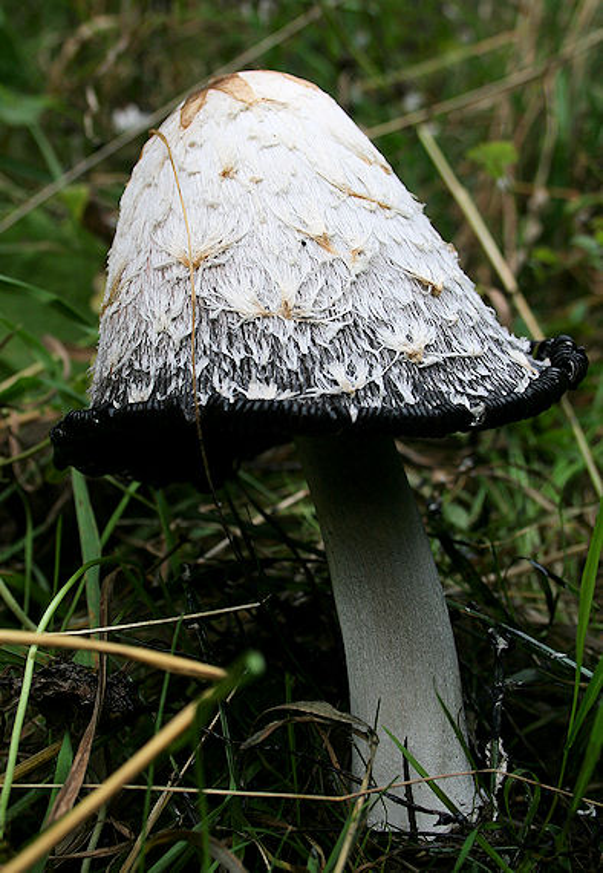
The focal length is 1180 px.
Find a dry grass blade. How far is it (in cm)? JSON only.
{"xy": [91, 726], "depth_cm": 15.6}
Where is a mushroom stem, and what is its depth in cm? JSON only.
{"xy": [391, 619], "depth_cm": 17.2}
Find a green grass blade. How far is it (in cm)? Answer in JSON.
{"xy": [88, 546], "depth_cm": 18.9}
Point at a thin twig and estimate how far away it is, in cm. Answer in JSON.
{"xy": [316, 797], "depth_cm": 15.1}
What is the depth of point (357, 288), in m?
0.153
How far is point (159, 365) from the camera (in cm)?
15.3
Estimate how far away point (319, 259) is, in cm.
15.3
